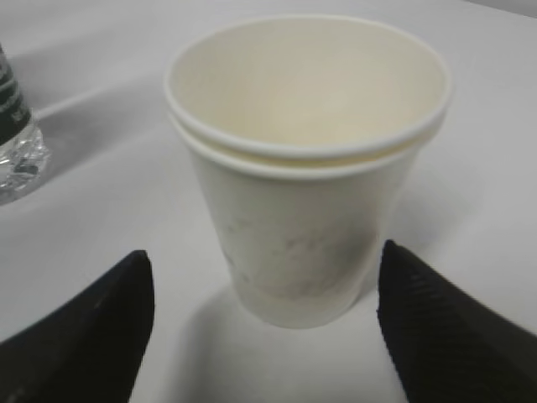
<question>If this photo were rotated 90 degrees counterclockwise, would the cup be below or above the bottle @ 25,154?</question>
<answer>above</answer>
<question>Suppose the frame gets spun around a half turn. Would the cup then be to the left or right of the bottle @ 25,154?</question>
<answer>left</answer>
